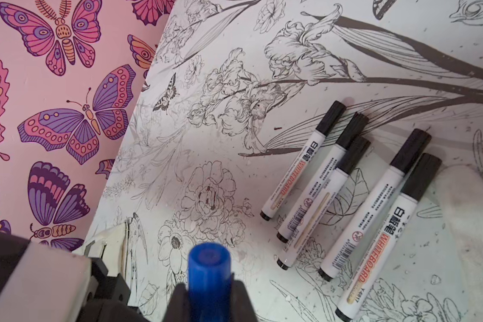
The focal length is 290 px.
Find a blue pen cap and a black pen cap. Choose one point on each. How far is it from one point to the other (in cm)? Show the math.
Blue pen cap: at (210, 258), depth ≈ 8.3 cm
Black pen cap: at (428, 166), depth ≈ 21.7 cm
Difference across the image ≈ 16.7 cm
Depth difference = 21.7 - 8.3 = 13.4 cm
Total distance = √(difference across the image² + depth difference²) = √(16.7² + 13.4²) = 21.4 cm
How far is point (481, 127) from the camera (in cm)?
20.9
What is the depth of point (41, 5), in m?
0.619
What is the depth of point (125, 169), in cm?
62.6
